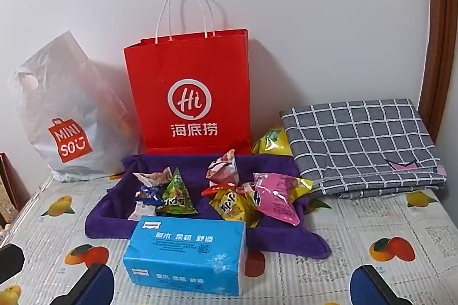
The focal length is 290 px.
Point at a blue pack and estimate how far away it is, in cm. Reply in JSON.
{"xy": [184, 253], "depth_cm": 34.6}
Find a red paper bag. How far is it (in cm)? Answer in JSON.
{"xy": [189, 81], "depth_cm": 49.7}
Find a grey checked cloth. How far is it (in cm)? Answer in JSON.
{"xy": [373, 146], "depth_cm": 55.7}
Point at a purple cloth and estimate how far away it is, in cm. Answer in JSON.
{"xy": [109, 218], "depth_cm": 43.9}
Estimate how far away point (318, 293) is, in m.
0.35
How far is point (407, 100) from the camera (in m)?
0.59
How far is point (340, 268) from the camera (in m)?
0.38
